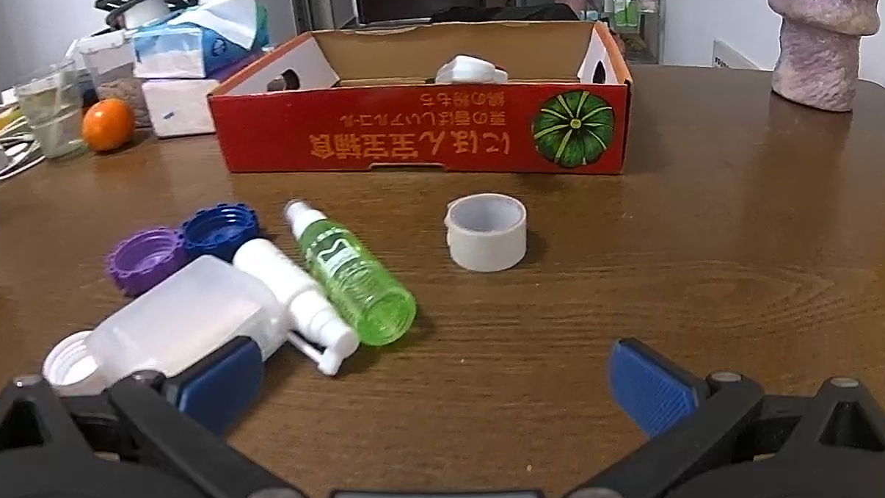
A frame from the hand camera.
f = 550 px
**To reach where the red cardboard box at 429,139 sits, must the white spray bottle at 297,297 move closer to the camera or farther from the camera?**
farther

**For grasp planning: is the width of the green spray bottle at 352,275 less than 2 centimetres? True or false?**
false

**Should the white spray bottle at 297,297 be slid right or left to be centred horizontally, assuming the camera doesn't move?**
right

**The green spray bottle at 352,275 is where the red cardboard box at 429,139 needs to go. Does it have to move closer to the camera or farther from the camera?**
closer

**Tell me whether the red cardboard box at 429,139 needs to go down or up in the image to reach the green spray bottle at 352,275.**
down

